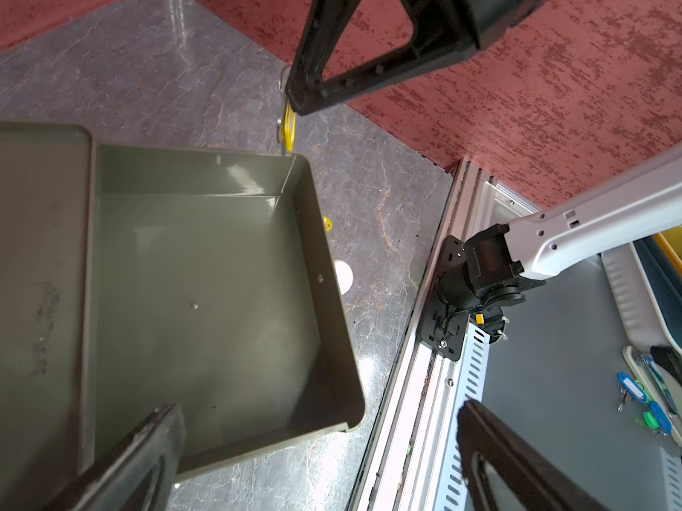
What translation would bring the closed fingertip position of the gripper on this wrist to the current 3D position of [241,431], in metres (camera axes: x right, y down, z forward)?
(-0.062, 0.064, 0.098)

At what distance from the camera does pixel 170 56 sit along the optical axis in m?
0.48

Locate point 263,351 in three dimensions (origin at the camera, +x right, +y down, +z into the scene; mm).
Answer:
(-61, 70, 220)

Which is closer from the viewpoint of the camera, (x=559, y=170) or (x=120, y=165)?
(x=120, y=165)

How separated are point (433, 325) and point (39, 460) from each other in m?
0.43

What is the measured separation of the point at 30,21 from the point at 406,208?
2.217 feet

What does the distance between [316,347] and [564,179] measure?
0.63 metres

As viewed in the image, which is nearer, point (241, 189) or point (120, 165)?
point (120, 165)

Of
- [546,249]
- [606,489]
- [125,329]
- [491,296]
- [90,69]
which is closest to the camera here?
[125,329]

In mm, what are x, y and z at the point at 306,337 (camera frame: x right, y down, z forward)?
(-30, 64, 237)

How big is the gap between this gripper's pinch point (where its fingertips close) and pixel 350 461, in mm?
308

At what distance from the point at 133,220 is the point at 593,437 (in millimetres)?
680

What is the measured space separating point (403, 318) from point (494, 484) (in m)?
0.37

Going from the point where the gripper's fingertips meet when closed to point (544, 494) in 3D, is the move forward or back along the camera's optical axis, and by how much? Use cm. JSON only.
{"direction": "back", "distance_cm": 3.0}

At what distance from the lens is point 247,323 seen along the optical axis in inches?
8.76

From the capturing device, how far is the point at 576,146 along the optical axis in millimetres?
559

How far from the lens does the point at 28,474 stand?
109mm

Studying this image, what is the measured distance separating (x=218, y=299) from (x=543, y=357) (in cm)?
53.4

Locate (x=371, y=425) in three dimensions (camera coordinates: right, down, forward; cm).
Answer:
(3.7, 20.2, 36.9)

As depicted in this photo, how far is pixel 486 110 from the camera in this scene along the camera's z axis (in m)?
0.57

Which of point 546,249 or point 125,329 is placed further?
point 546,249

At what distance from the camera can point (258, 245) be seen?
25.2cm

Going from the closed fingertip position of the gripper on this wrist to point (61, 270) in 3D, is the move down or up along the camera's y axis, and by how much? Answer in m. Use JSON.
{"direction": "up", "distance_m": 0.043}

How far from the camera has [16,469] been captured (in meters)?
0.11

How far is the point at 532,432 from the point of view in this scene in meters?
0.45

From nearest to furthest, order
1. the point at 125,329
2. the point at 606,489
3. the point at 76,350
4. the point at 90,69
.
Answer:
the point at 76,350
the point at 125,329
the point at 90,69
the point at 606,489

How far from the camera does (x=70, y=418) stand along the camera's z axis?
0.393 ft
